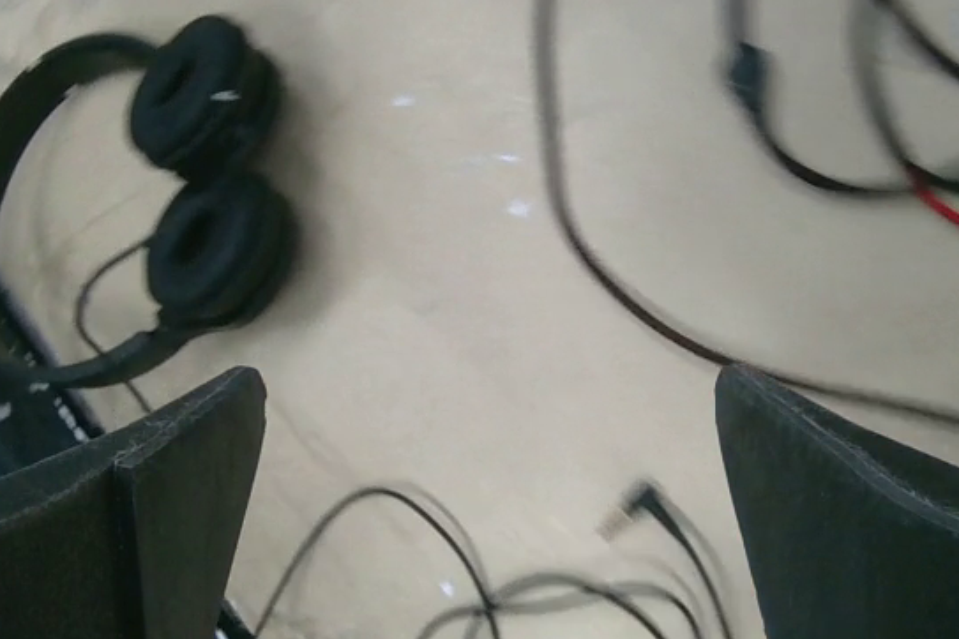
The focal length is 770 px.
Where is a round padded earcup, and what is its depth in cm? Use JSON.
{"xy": [219, 232], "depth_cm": 30.7}
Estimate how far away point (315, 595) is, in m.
0.351
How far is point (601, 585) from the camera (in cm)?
30.9
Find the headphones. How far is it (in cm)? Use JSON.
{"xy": [203, 108], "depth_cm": 29.3}
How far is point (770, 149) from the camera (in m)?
0.284
